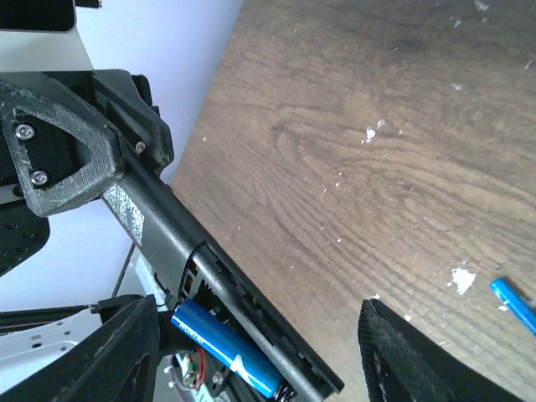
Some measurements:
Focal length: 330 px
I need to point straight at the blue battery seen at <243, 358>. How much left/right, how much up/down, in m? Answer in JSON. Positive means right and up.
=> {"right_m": -0.009, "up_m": -0.013}
